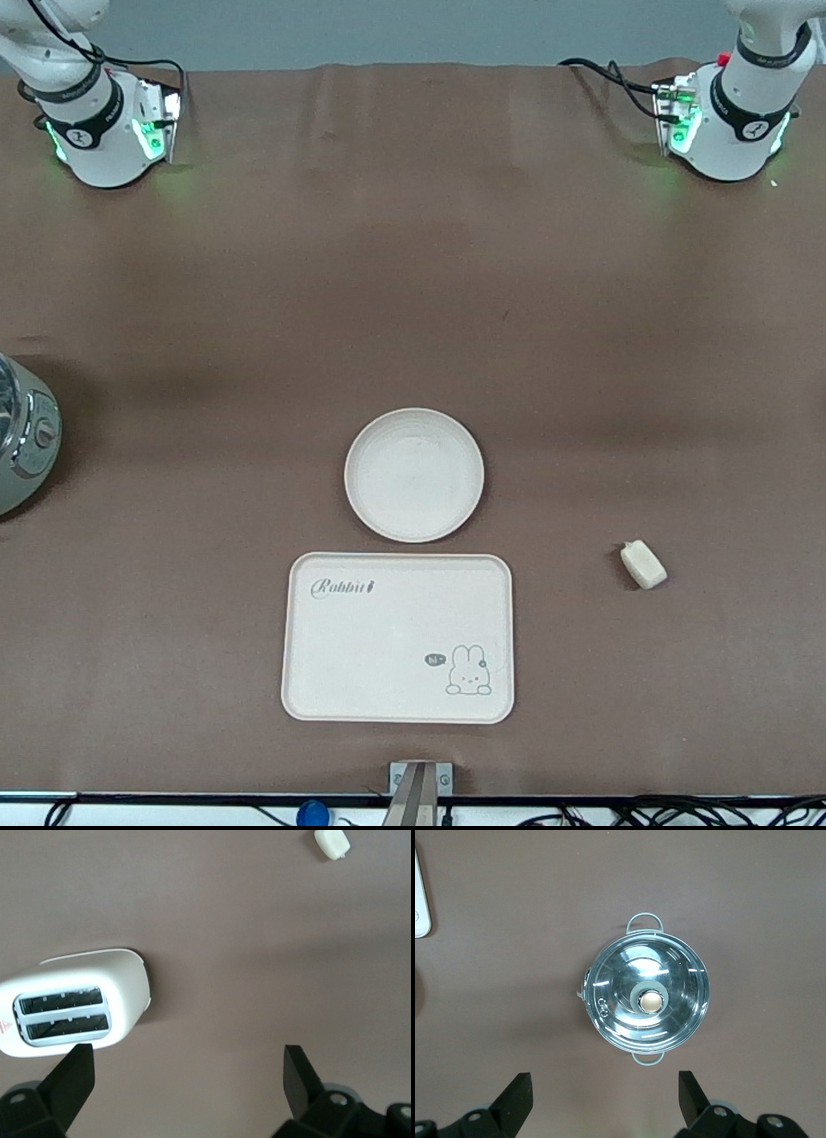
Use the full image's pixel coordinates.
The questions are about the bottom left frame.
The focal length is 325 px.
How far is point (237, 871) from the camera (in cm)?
59.8
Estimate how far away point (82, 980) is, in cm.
47.6
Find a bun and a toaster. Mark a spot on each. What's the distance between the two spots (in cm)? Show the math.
Bun: pixel (331, 840), depth: about 55.9 cm
Toaster: pixel (68, 1001), depth: about 51.6 cm
Offset in the image plane: about 51.5 cm
Depth offset = 55.9 - 51.6 = 4.3 cm
Straight-line distance = sqrt(offset in the image plane^2 + depth offset^2) = sqrt(51.5^2 + 4.3^2) = 51.7 cm
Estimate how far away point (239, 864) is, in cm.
59.6
